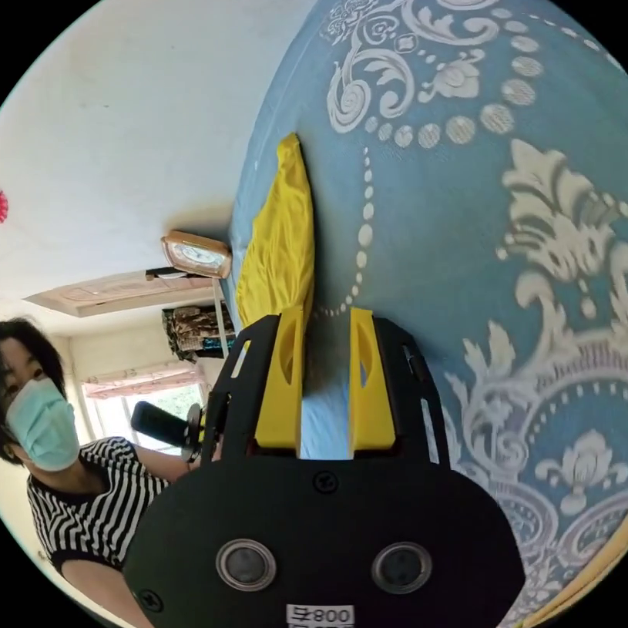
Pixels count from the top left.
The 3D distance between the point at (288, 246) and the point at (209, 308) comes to 263.1cm.
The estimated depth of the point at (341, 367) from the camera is 26.8cm.
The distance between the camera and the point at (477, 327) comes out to 10.7cm.
